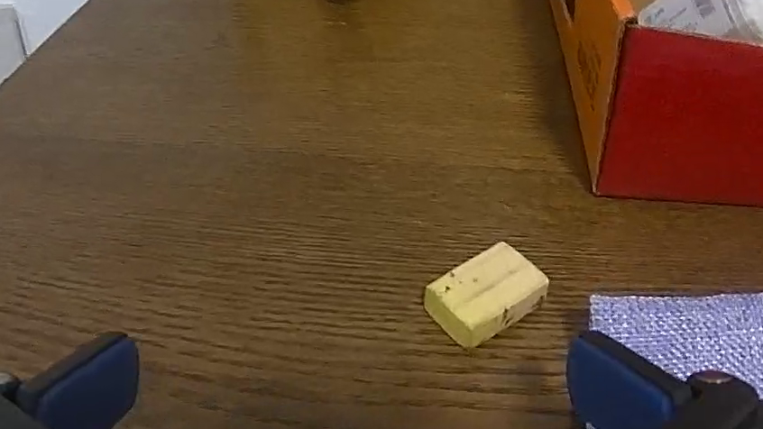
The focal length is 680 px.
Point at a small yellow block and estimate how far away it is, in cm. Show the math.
Position in the image: (496, 287)
Edge pixels: (438, 324), (533, 265)
Size in pixels = sqrt((533 - 438)**2 + (324 - 265)**2) = 112 px
True size ~ 3.3 cm
Depth = focal length * true size / size in pixels = 680 * 3.3 / 112 = 20.0 cm
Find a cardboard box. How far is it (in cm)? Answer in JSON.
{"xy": [682, 116], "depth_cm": 20.4}
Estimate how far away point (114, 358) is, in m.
0.121
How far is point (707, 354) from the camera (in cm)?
15.5
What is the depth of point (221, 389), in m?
0.180
